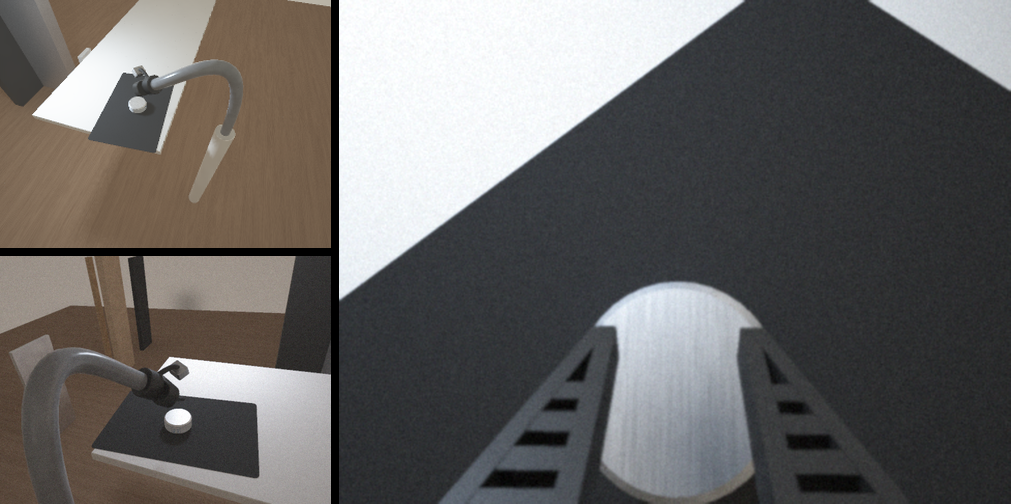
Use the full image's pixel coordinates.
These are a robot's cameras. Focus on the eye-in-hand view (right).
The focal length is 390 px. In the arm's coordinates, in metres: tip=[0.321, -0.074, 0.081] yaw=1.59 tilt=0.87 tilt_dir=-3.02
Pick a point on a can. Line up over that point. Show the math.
Can: at (677, 395)
Going straight down, the gripper lands at: (701, 362)
Gap right in the image ~ -0.008 m
Gap up in the image ~ -0.013 m
Image right, in the arm's axes = (cos(yaw), sin(yaw)) = (cos(1.59), sin(1.59)) = (-0.019, 1.000)
Image up, in the arm's axes = (-sin(yaw), cos(yaw)) = (-1.000, -0.019)
Move = gap right * image right + gap up * image up = -0.008 * (-0.019, 1.000) + (-0.013) * (-1.000, -0.019) = (0.013, -0.008) m
New position = tip + move = (0.321, -0.074) + (0.013, -0.008) = (0.334, -0.082) m
Length of the move = sqrt(0.013**2 + (-0.008)**2) = 0.015 m
Lined up already (within 0.02 m)? 0.015 < 0.02, so yes
